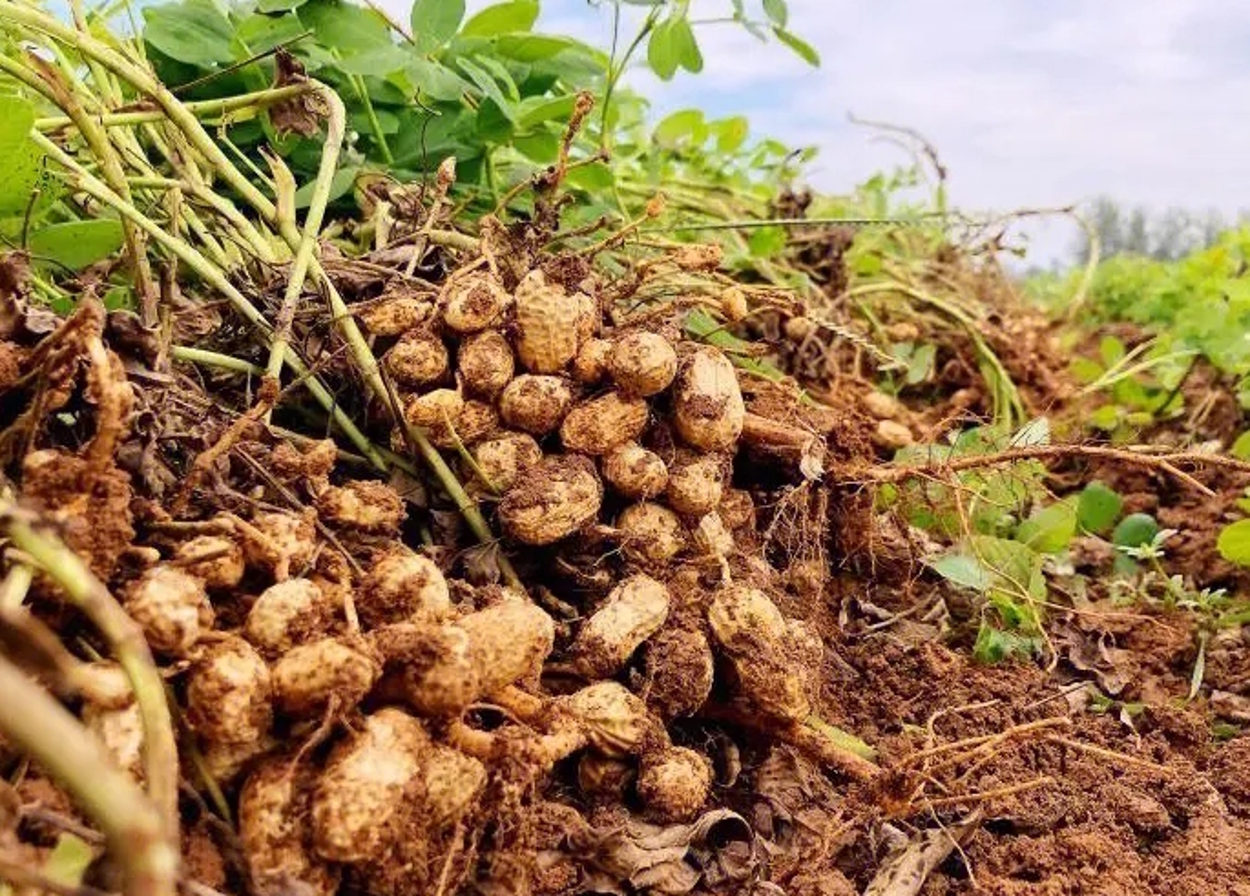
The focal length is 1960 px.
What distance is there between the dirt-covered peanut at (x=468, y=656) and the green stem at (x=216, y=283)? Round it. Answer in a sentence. Taking depth into account, the dirt-covered peanut at (x=468, y=656) and the green stem at (x=216, y=283) are 13 centimetres apart.
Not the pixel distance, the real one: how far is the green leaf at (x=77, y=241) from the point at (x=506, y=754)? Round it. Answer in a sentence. The distance separating the green leaf at (x=77, y=241) and the point at (x=506, y=754) is roughly 18 centimetres.
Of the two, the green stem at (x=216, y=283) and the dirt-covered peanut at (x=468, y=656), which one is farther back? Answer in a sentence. Of the pair the green stem at (x=216, y=283) and the dirt-covered peanut at (x=468, y=656), the one farther out is the green stem.
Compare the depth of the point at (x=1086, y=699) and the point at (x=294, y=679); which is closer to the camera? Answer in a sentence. Weighing the point at (x=1086, y=699) against the point at (x=294, y=679) for camera distance, the nearer is the point at (x=294, y=679).
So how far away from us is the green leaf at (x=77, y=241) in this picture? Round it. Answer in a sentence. The z-distance from the camera to the green leaf at (x=77, y=241) is 51 centimetres.
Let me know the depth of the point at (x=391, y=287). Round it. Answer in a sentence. The image puts the point at (x=391, y=287) at a depth of 53 centimetres.
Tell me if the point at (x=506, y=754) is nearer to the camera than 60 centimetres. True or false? True.
